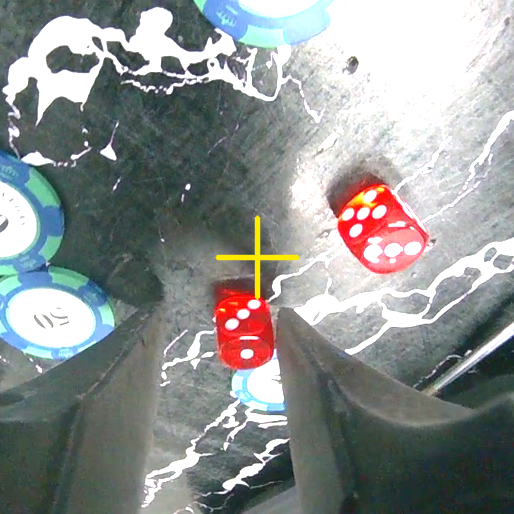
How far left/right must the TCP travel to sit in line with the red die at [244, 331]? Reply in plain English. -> The off-center distance of the red die at [244, 331] from the gripper centerline is 0.3 inches right.
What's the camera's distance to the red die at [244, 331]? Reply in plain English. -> The camera is separated from the red die at [244, 331] by 5.7 inches.
